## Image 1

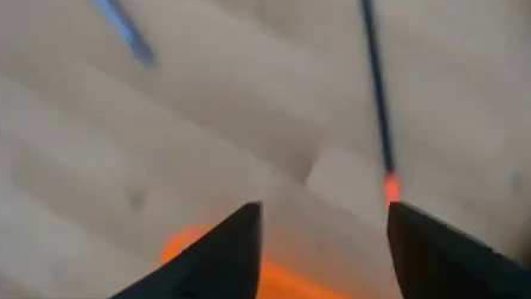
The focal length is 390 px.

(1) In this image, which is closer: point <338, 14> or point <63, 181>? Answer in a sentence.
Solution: Point <338, 14> is closest.
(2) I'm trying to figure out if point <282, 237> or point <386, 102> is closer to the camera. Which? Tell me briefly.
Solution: Should be point <386, 102>.
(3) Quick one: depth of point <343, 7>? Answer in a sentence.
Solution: The depth is 272 mm.
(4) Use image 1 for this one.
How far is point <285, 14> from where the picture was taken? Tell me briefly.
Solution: About 284 mm.
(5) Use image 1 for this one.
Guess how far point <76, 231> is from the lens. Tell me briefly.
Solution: Roughly 374 mm.
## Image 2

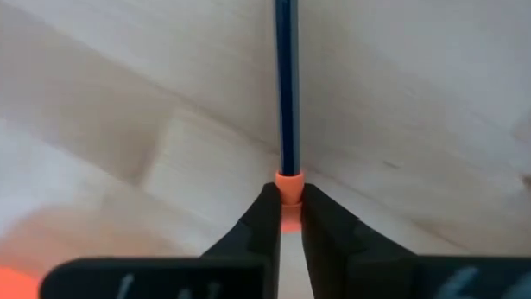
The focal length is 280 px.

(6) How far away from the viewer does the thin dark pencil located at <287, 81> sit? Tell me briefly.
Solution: Maybe 90 mm.
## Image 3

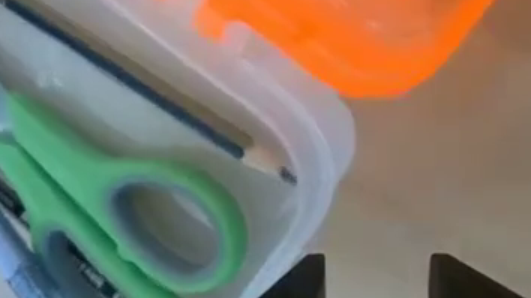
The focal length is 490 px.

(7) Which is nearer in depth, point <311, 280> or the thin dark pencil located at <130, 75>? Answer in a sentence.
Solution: I'd say point <311, 280>.
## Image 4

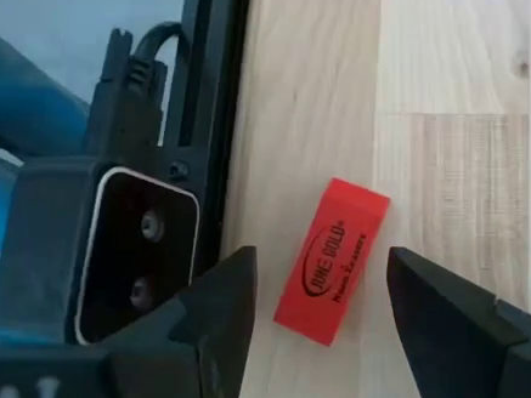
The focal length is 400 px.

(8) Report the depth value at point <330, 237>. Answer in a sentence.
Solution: It's about 127 mm away.
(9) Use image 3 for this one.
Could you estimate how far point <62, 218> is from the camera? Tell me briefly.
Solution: Estimated at 167 mm.
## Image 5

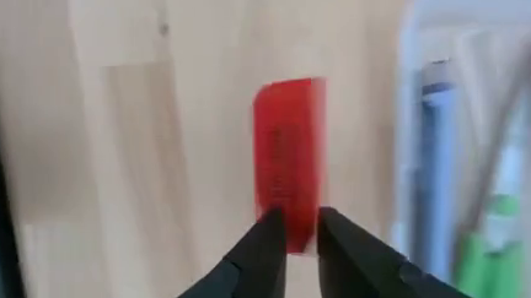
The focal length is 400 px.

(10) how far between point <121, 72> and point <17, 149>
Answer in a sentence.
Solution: I get 65 mm.
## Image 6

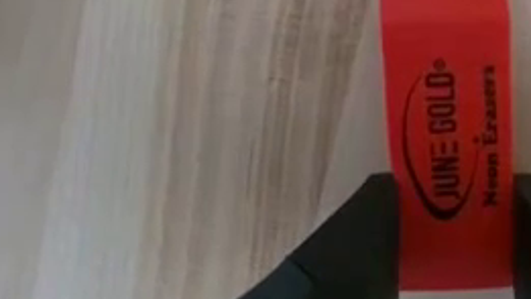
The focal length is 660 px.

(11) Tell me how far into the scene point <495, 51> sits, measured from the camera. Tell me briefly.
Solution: Maybe 94 mm.
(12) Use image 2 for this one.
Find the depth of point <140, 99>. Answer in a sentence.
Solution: It's 109 mm away.
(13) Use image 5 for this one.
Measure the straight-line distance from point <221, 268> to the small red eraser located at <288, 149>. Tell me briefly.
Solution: Roughly 42 mm in a straight line.
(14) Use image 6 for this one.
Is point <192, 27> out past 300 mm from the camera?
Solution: No
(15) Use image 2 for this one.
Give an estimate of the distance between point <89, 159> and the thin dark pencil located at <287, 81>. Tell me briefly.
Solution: Around 92 mm.
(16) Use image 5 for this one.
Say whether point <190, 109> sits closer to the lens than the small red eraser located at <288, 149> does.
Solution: No
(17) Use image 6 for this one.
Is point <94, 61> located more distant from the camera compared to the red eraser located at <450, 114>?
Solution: Yes
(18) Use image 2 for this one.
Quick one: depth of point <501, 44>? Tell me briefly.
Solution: About 89 mm.
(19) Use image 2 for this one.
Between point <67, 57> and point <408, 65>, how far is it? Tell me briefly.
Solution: Somewhere around 122 mm.
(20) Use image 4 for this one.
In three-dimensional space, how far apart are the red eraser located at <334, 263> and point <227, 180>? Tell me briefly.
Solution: Around 48 mm.
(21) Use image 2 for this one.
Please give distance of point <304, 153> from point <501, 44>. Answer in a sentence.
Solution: It comes to 72 mm.
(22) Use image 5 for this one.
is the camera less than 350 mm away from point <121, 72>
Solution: Yes
